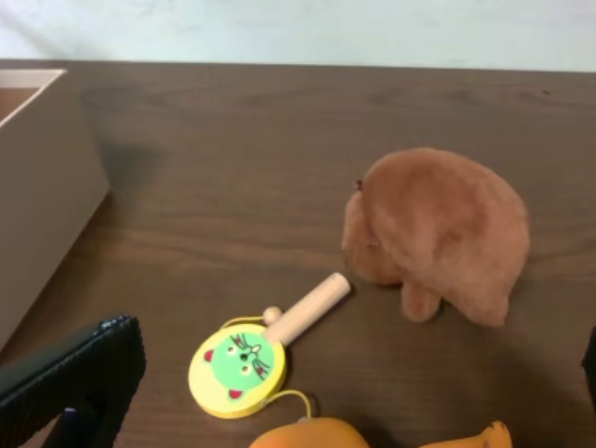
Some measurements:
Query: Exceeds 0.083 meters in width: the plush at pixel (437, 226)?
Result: Yep.
